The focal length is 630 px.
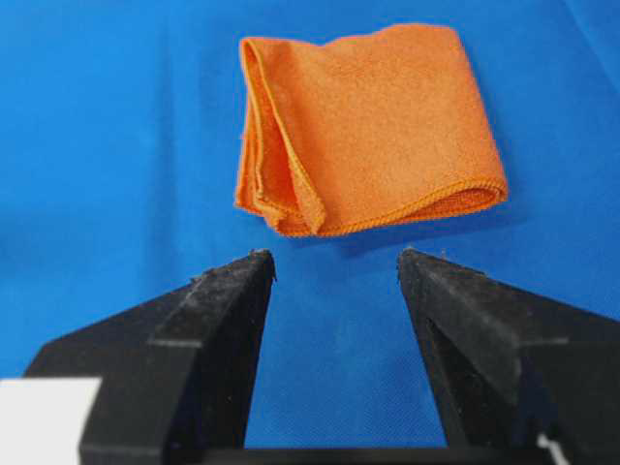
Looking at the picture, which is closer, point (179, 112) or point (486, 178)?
point (486, 178)

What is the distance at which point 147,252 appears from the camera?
35.3 cm

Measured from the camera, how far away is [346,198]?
34.3 cm

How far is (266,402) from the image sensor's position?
0.297m

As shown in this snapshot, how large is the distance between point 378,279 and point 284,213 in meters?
0.061

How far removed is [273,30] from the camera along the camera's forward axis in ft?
1.477

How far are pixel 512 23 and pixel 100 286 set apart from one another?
31.4 centimetres

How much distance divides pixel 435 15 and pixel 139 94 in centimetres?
21.1

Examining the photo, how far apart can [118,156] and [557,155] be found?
26.4 centimetres

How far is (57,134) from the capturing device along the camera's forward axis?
1.370 ft

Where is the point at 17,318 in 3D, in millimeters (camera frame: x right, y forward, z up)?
(-156, 340, -41)

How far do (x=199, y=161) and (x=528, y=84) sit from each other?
0.684ft

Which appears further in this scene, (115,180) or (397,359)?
(115,180)

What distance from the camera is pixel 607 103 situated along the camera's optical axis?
37.2 cm

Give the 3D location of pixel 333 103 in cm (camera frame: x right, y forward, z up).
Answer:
(1.7, 38.1, 8.4)

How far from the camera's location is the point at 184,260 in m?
0.346

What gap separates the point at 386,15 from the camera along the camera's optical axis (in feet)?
1.456

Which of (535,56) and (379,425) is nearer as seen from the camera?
(379,425)

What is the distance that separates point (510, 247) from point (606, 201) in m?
0.060

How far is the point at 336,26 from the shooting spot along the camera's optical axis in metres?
0.443

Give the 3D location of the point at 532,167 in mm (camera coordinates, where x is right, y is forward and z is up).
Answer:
(127, 353, 42)
